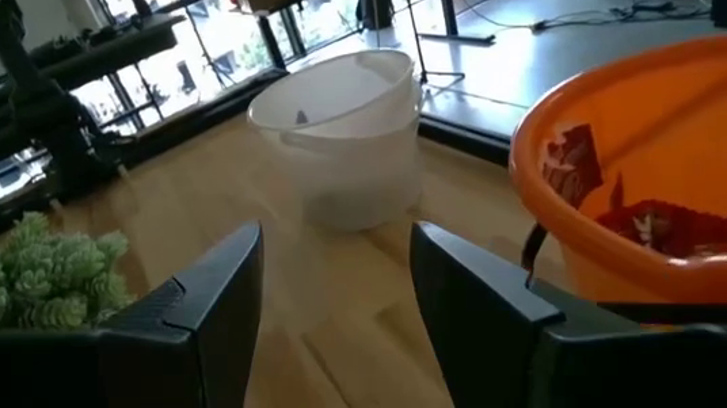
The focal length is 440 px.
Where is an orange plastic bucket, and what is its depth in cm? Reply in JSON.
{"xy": [647, 100], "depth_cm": 18.8}
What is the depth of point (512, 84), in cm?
243.5
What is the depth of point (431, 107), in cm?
252.1
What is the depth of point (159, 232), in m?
0.49
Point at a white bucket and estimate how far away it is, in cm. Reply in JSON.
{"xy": [327, 102], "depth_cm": 44.8}
